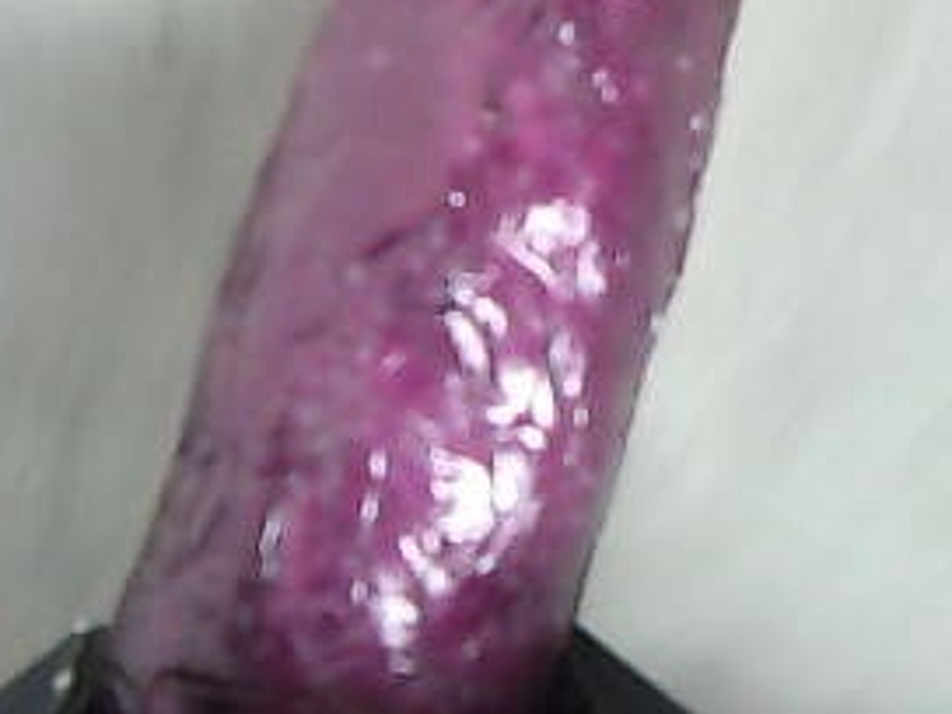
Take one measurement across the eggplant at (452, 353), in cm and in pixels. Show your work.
True size ~ 2.9 cm
Endpoints: (217, 302), (634, 393)
Size in pixels = sqrt((634 - 217)**2 + (393 - 302)**2) = 427 px
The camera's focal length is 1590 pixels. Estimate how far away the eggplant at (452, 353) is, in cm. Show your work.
Depth = focal length * true size / size in pixels = 1590 * 2.9 / 427 = 10.8 cm
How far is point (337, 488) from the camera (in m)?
0.10
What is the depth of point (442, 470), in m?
0.10
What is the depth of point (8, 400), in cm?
19.7
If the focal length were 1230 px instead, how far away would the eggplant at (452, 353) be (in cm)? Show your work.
Depth = focal length * true size / size in pixels = 1230 * 2.9 / 427 = 8.4 cm
